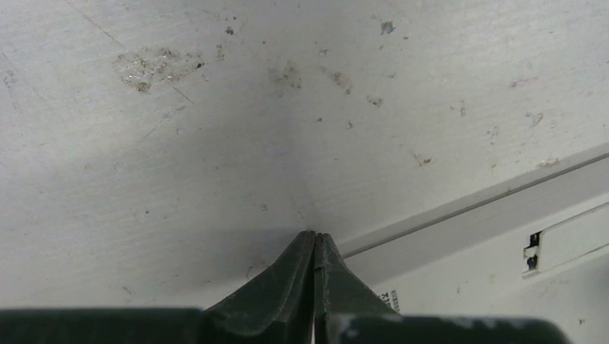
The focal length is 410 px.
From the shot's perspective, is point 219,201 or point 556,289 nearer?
point 219,201

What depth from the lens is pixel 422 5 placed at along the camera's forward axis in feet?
0.393

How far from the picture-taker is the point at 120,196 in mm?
127

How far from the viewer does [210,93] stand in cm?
11.9

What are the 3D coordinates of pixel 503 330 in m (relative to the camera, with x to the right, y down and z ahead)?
(0.016, 0.013, 0.031)

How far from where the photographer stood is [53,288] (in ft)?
0.449

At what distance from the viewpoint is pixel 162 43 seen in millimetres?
111

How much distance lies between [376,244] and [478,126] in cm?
5.8

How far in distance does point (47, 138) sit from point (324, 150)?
7.9 cm

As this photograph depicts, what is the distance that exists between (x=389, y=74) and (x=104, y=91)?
0.082m

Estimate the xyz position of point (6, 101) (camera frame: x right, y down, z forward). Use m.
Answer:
(-0.076, -0.018, 0.109)

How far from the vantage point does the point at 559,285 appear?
199 millimetres

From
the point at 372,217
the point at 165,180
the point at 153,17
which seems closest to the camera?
the point at 153,17

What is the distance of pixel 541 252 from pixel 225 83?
0.131 metres

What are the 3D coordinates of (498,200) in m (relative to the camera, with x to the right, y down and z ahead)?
(0.077, 0.011, 0.157)

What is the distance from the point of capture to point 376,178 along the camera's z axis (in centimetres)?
14.4

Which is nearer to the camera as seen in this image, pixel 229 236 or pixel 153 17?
pixel 153 17

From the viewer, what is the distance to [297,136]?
0.429 feet

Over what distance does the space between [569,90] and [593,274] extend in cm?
11.6

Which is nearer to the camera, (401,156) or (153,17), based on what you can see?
(153,17)

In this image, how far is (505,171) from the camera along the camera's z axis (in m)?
0.156

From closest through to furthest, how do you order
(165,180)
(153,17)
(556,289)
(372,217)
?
(153,17), (165,180), (372,217), (556,289)
